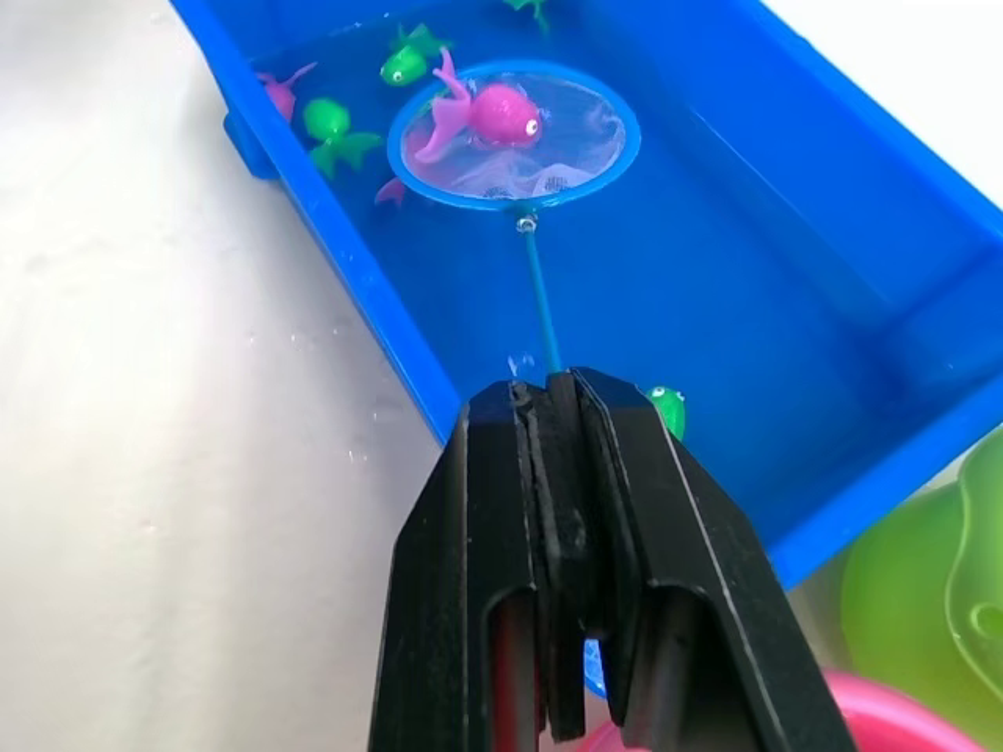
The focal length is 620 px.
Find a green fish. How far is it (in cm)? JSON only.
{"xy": [329, 124], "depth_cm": 24.9}
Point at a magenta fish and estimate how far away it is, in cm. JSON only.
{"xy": [499, 116], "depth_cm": 19.8}
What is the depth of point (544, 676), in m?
0.062
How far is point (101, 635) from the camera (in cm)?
18.9
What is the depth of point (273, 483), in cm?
21.3
